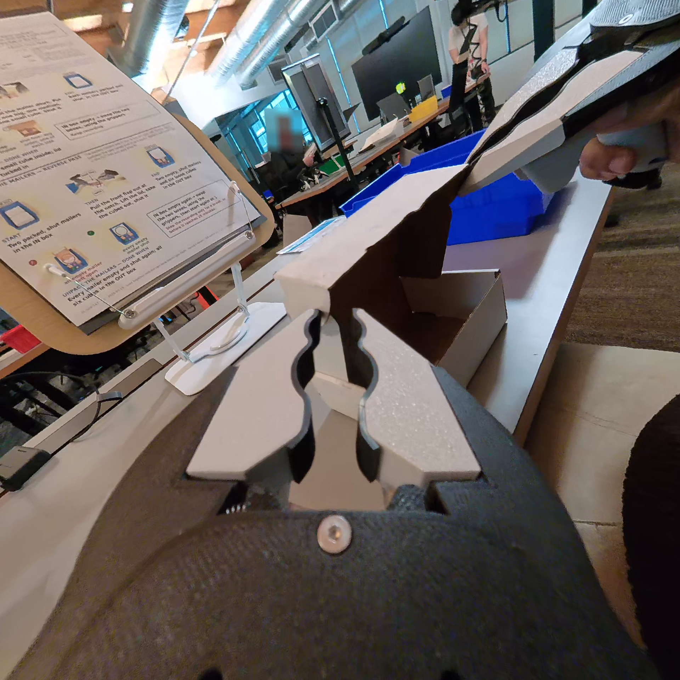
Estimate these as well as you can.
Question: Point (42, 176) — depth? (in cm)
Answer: around 33.3 centimetres

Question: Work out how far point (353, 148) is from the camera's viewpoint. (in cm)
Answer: around 498.7 centimetres

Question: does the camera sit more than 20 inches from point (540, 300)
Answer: no

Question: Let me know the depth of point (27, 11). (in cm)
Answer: around 41.4 centimetres

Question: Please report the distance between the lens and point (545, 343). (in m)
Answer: around 0.230 metres

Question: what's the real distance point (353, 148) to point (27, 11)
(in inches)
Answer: around 214.3 inches

